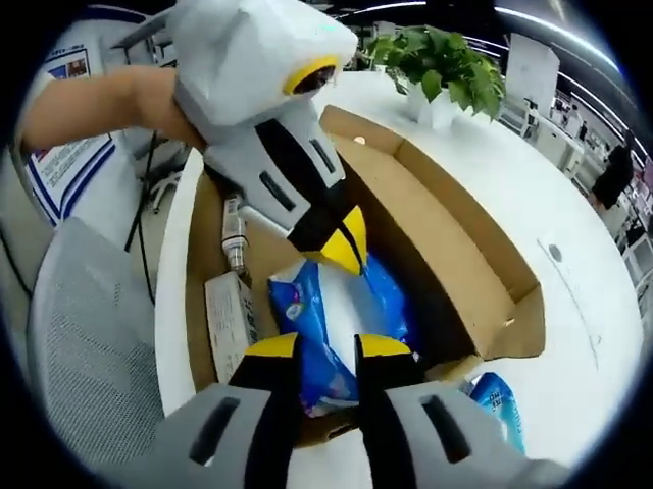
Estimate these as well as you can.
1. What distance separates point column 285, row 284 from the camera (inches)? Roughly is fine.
I'd estimate 7 inches.
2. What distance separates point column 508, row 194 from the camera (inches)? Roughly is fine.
I'd estimate 12 inches.
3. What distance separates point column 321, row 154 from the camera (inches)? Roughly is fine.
I'd estimate 5 inches.
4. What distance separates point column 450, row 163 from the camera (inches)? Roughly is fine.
I'd estimate 14 inches.
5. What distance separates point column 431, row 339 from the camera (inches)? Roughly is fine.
I'd estimate 5 inches.
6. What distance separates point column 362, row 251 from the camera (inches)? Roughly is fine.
I'd estimate 6 inches.
